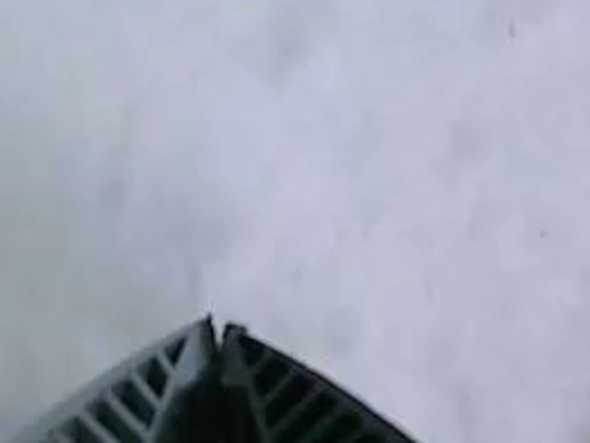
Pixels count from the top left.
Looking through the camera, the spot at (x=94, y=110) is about 15.2 cm away.
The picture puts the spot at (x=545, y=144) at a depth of 15.3 cm.
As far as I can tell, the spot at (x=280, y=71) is 15.3 cm from the camera.
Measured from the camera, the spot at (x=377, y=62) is 15.3 cm away.
